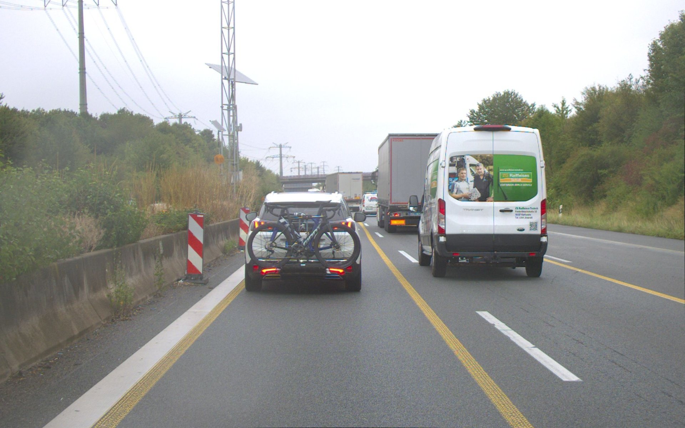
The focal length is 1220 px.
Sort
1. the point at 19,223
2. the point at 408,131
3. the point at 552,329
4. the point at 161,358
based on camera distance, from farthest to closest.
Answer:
the point at 408,131, the point at 552,329, the point at 161,358, the point at 19,223

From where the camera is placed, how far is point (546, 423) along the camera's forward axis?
8.17 meters

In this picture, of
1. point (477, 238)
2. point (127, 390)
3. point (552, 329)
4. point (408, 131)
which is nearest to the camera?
point (127, 390)

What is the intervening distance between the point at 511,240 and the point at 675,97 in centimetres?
5622

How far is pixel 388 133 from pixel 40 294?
3686 centimetres

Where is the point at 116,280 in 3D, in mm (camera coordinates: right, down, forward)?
(-2742, 860, 15001)

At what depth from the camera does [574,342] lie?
1272 centimetres

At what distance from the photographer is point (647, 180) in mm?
69614

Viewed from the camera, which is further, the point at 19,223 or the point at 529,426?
the point at 19,223

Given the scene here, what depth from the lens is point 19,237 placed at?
1027 cm

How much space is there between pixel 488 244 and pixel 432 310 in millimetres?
5416

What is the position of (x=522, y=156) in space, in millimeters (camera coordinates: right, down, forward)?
(3176, -922, 21322)

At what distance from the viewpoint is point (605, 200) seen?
78044mm

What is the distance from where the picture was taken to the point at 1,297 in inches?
400

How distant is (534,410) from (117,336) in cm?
576

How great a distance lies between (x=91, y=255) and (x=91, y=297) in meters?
0.85

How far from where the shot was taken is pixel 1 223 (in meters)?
9.90

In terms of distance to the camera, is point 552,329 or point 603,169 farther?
point 603,169

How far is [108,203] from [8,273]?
7.88m

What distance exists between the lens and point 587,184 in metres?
79.2

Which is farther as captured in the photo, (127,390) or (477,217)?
(477,217)

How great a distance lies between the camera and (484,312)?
52.4ft

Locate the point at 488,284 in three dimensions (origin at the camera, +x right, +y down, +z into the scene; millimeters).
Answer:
(2580, 1291, 21214)
